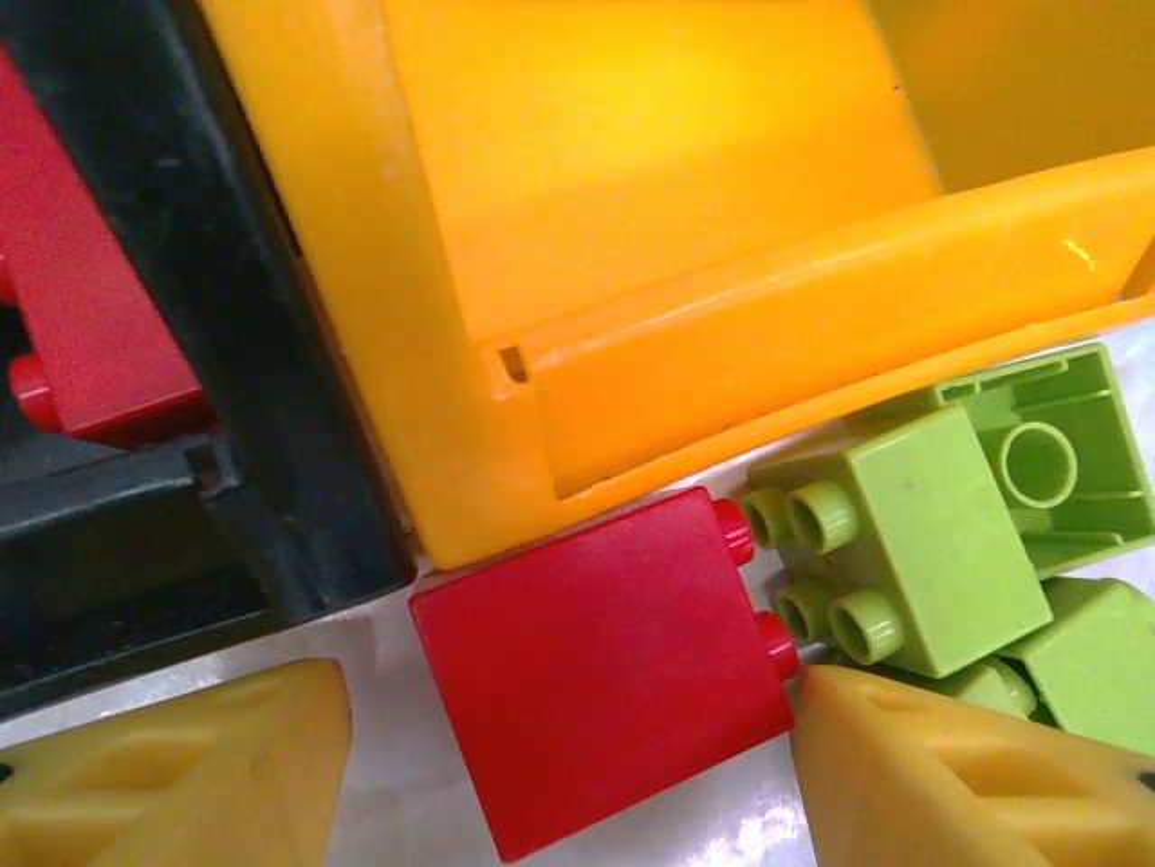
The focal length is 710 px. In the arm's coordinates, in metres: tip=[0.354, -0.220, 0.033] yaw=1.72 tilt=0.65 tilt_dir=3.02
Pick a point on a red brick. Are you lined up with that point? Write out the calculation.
Red brick: at (605, 660)
Spot straight below the gripper: (571, 698)
Offset right in the image ≈ 0.001 m
Offset up in the image ≈ 0.006 m
Image right, in the arm's axes = (cos(yaw), sin(yaw)) = (cos(1.72), sin(1.72)) = (-0.149, 0.989)
Image up, in the arm's axes = (-sin(yaw), cos(yaw)) = (-0.989, -0.149)
Move = offset right · image right + offset up · image up = 0.001 · (-0.149, 0.989) + 0.006 · (-0.989, -0.149) = (-0.006, 0.000) m
Goal = tip + move = (0.354, -0.220) + (-0.006, 0.000) = (0.348, -0.220) m
Distance to move = √((-0.006)² + 0.000²) = 0.006 m
Lined up (within 0.02 m)? 0.006 < 0.02, so yes
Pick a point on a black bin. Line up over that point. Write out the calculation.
Black bin: at (307, 416)
Spot straight below the gripper: (571, 698)
Offset right in the image ≈ -0.030 m
Offset up in the image ≈ 0.030 m
Image right, in the arm's axes = (cos(yaw), sin(yaw)) = (cos(1.72), sin(1.72)) = (-0.149, 0.989)
Image up, in the arm's axes = (-sin(yaw), cos(yaw)) = (-0.989, -0.149)
Move = offset right · image right + offset up · image up = -0.030 · (-0.149, 0.989) + 0.030 · (-0.989, -0.149) = (-0.025, -0.034) m
Goal = tip + move = (0.354, -0.220) + (-0.025, -0.034) = (0.329, -0.254) m
Distance to move = √((-0.025)² + (-0.034)²) = 0.042 m
Lined up before moving (within 0.02 m)? 0.042 ≥ 0.02, so no
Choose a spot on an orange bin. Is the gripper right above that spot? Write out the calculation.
Orange bin: at (686, 380)
Spot straight below the gripper: (571, 698)
Offset right in the image ≈ 0.008 m
Offset up in the image ≈ 0.037 m
Image right, in the arm's axes = (cos(yaw), sin(yaw)) = (cos(1.72), sin(1.72)) = (-0.149, 0.989)
Image up, in the arm's axes = (-sin(yaw), cos(yaw)) = (-0.989, -0.149)
Move = offset right · image right + offset up · image up = 0.008 · (-0.149, 0.989) + 0.037 · (-0.989, -0.149) = (-0.038, 0.002) m
Goal = tip + move = (0.354, -0.220) + (-0.038, 0.002) = (0.316, -0.218) m
Distance to move = √((-0.038)² + 0.002²) = 0.038 m
Lined up (within 0.02 m)? 0.038 ≥ 0.02, so no
